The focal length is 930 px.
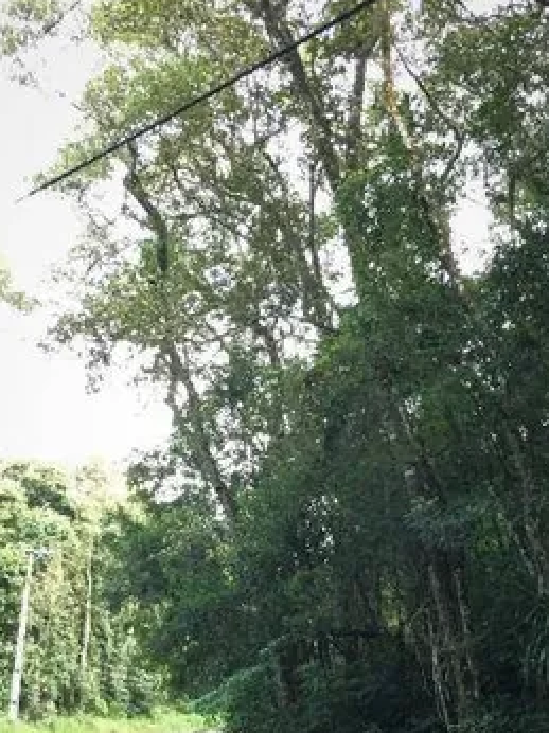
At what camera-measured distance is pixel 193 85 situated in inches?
614

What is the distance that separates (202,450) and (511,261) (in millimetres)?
9808

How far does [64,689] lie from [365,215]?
2986cm

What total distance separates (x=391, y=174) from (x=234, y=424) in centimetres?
781

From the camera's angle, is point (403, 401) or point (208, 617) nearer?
point (403, 401)

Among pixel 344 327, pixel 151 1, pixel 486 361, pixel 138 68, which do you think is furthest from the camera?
pixel 138 68

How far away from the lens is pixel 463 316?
10381mm

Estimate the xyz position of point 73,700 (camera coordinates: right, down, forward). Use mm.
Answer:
(-8196, 13553, 36499)

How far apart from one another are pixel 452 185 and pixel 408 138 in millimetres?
825

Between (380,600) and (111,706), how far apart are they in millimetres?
28499

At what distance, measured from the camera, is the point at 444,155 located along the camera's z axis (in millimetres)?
12076

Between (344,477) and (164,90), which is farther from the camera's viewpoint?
(164,90)

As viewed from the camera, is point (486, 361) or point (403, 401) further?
point (403, 401)

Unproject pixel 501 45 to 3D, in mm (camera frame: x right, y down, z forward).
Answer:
(2801, -3929, 12154)

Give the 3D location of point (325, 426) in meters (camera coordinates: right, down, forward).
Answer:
(0.74, 0.89, 13.54)

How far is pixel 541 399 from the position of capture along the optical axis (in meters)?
9.46

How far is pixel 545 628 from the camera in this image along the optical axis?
934 centimetres

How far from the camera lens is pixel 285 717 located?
13655 mm

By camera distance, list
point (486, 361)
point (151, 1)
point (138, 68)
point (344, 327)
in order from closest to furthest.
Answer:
point (486, 361) < point (344, 327) < point (151, 1) < point (138, 68)

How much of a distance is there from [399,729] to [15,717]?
70.8 feet

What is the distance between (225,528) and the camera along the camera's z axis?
683 inches

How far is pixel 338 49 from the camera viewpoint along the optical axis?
542 inches

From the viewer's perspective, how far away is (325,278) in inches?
684
